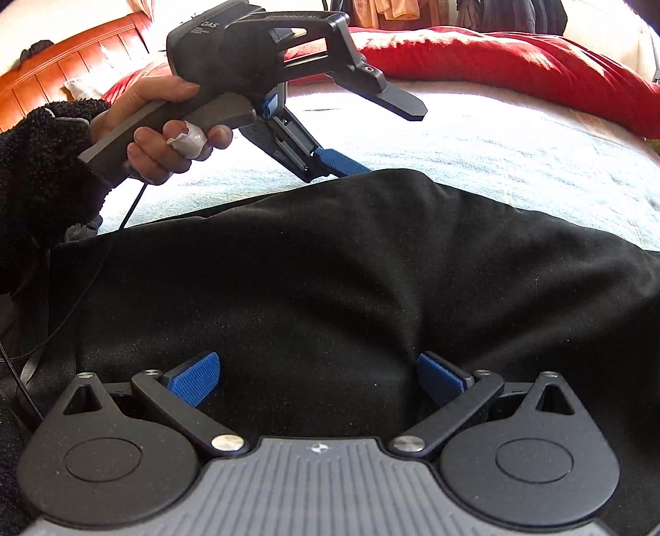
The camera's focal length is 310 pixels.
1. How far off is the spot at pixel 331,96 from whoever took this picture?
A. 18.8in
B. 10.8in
A
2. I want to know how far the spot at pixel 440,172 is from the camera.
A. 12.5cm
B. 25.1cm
B
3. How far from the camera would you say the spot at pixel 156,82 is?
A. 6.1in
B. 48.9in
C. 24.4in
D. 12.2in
A
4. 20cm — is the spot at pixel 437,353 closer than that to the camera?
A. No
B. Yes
B
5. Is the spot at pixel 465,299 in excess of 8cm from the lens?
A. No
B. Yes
B
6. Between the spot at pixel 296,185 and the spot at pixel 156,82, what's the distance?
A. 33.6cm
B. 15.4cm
B
